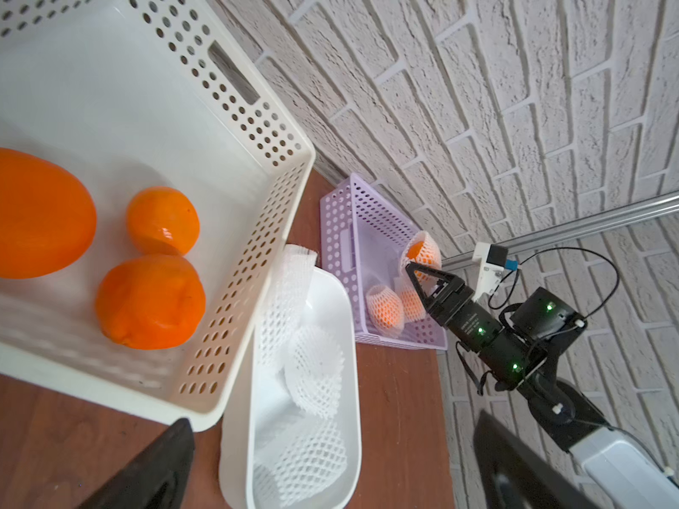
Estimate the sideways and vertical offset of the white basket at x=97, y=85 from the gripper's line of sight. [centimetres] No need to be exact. left by 23 centimetres and up by 11 centimetres
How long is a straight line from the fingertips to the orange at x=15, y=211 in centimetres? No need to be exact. 22 centimetres
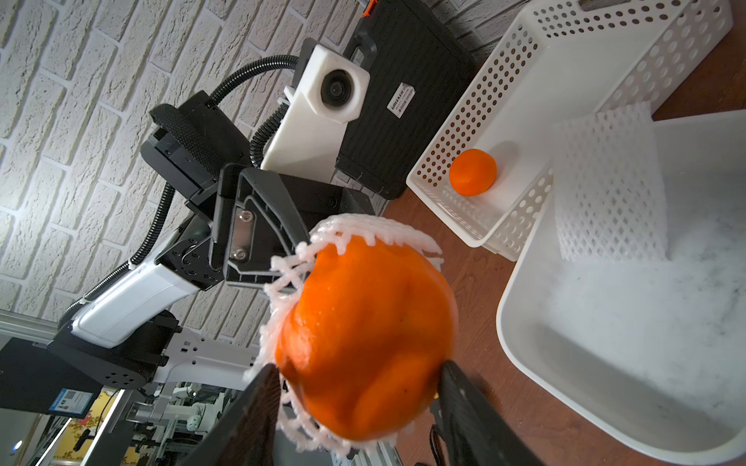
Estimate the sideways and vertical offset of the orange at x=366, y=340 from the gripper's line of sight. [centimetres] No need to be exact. right by 0 centimetres and up by 2 centimetres
